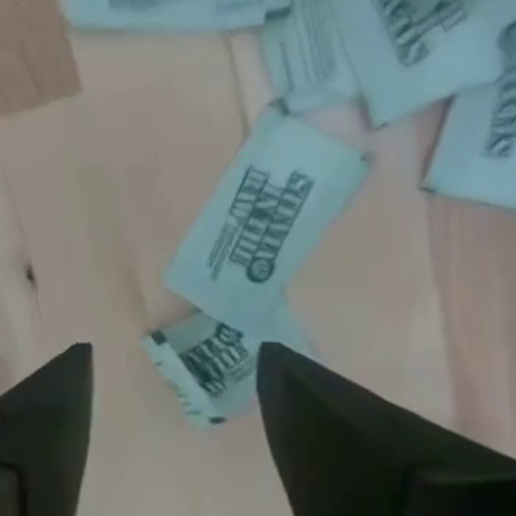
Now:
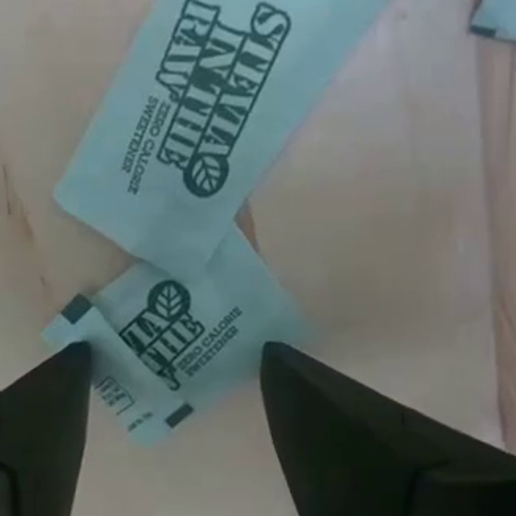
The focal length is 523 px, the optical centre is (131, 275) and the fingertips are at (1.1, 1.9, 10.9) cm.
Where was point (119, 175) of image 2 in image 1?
[204, 269]
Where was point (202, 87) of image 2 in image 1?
[258, 219]
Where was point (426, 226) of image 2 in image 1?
[397, 305]
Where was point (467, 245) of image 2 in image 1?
[424, 318]
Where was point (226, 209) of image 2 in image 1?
[273, 290]
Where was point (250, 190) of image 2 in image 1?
[288, 279]
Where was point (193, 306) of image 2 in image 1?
[244, 339]
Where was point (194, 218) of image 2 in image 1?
[252, 295]
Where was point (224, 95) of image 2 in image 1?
[272, 223]
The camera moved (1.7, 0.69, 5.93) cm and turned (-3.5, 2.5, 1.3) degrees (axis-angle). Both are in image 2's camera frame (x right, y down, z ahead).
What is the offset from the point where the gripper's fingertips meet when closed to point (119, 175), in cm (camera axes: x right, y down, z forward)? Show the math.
Match in image 1: (204, 269)
Lens distortion: small
With the camera's turn undone = (204, 269) rotated by (3.5, -2.5, -1.3) degrees = (181, 236)
Shift in x = 181 − 119 = 62 px
Pixels from centre = 181 − 131 = 50 px
Depth = (focal length × move right − pixels from centre × move ahead) ÷ shift = (523 × 1.7 − 50 × 5.93) ÷ 62 = (889.1 − 296.5) ÷ 62 = 592.6 ÷ 62 = 9.6 cm
Right of the camera = (x − centre x) × depth ÷ focal length = (119 − 131) × 9.6 ÷ 523 = -0.2 cm
Down from the camera = (y − centre y) × depth ÷ focal length = (175 − 275) × 9.6 ÷ 523 = -1.8 cm
From the fingertips = (right, down, depth) − fingertips = (-0.2, -1.8, 9.6) − (1.1, 1.9, 10.9) = (-1.3, -3.7, -1.3) cm
Between the fingers? no
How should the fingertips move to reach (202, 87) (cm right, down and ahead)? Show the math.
Match in image 1: (258, 219)
Lens distortion: small
With the camera's turn undone = (258, 219) rotated by (3.5, -2.5, -1.3) degrees = (233, 185)
Shift in y = 185 − 87 = 98 px
Pixels from centre = 185 − 275 = -90 px
Depth = (focal length × move down − pixels from centre × move ahead) ÷ shift = (523 × 0.69 − (-90) × 5.93) ÷ 98 = (360.87 − (-533.7)) ÷ 98 = 894.57 ÷ 98 = 9.1 cm
Right of the camera = (x − centre x) × depth ÷ focal length = (202 − 131) × 9.1 ÷ 523 = 1.2 cm
Down from the camera = (y − centre y) × depth ÷ focal length = (87 − 275) × 9.1 ÷ 523 = -3.3 cm
From the fingertips = (right, down, depth) − fingertips = (1.2, -3.3, 9.1) − (1.1, 1.9, 10.9) = (0.1, -5.2, -1.8) cm
Between the fingers? no
